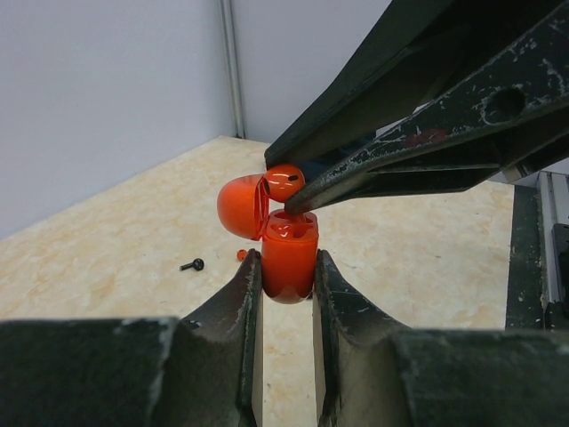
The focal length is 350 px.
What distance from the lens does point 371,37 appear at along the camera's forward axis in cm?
10.4

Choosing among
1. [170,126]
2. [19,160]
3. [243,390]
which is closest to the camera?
[243,390]

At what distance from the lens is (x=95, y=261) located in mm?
492

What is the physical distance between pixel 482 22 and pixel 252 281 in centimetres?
10.1

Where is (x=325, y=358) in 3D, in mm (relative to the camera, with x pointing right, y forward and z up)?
(9, 83, -35)

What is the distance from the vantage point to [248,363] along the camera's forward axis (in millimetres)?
80

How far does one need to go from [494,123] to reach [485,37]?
0.040 metres

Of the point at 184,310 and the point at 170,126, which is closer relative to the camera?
the point at 184,310

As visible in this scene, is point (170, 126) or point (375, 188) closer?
point (375, 188)

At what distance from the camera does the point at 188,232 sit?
549 millimetres

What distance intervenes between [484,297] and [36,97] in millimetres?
709

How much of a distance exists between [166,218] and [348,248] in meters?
0.308

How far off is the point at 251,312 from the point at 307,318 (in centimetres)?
31.5

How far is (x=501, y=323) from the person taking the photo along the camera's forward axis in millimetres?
373

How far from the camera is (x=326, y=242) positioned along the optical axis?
51.3cm

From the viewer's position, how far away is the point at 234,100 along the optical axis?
94.1 centimetres

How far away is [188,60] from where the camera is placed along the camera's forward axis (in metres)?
0.795

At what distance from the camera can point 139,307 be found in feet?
1.361

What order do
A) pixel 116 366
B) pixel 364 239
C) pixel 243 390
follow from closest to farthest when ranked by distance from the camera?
pixel 116 366 < pixel 243 390 < pixel 364 239

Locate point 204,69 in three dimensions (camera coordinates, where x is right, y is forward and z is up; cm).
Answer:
(-20.5, 84.3, 35.1)

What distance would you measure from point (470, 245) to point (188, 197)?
1.574 ft

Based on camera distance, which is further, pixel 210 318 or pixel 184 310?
pixel 184 310

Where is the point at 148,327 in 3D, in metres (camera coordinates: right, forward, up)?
(-0.014, 0.035, -0.011)
